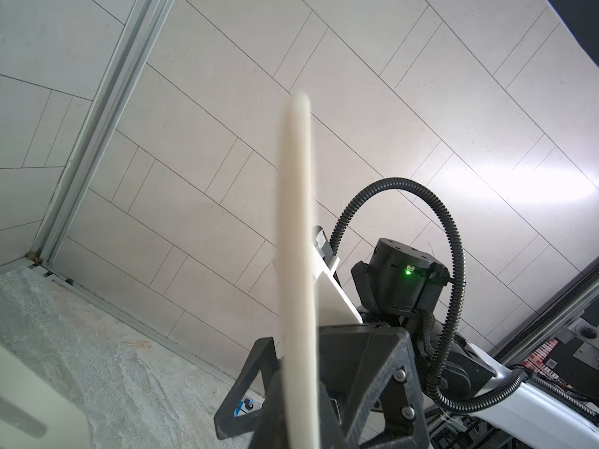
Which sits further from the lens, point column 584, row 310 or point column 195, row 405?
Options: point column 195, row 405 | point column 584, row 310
point column 584, row 310
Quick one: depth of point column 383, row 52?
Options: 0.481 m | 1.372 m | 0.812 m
0.481 m
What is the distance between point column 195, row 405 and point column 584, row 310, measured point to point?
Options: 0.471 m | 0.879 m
0.879 m
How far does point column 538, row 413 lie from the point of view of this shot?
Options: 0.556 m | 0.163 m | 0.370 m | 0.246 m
0.246 m
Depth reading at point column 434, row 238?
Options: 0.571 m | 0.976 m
0.571 m
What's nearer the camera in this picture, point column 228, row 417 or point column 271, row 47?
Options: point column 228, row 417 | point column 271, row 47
point column 228, row 417
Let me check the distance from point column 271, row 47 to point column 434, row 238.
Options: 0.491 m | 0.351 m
0.491 m
